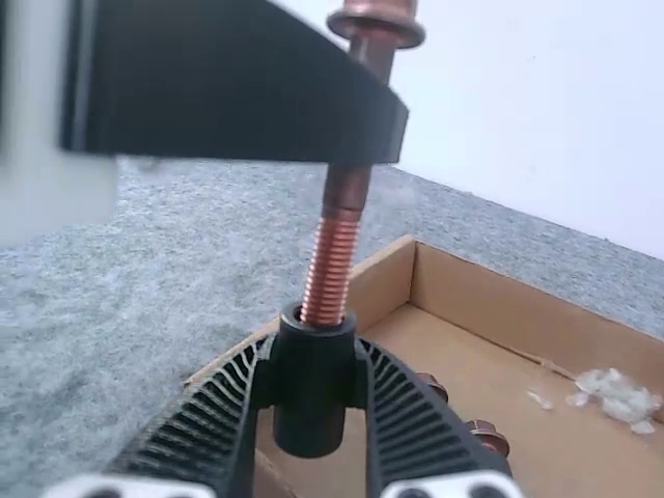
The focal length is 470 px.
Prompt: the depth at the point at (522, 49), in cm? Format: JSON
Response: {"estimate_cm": 35.4}

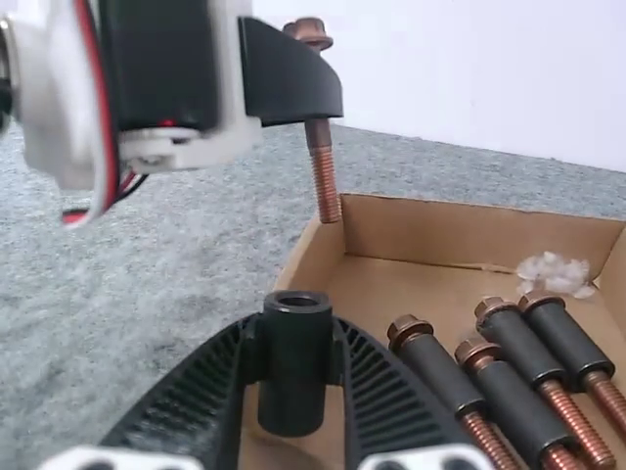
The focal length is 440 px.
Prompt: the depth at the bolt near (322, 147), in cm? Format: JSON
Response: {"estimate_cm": 14.3}

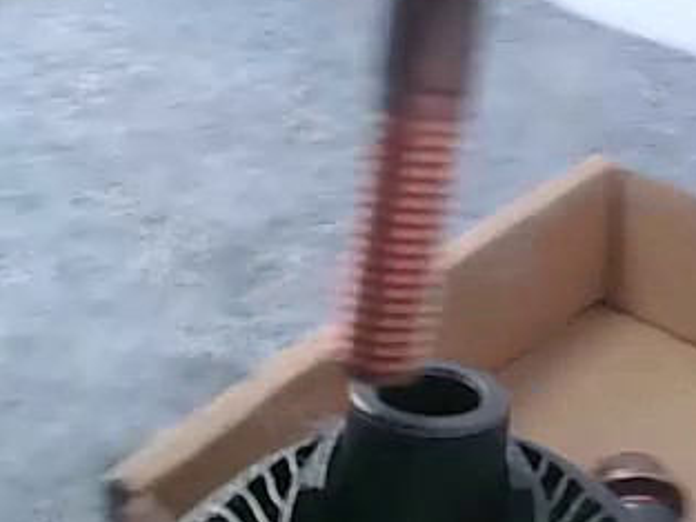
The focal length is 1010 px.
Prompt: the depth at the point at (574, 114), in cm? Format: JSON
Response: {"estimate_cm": 35.0}

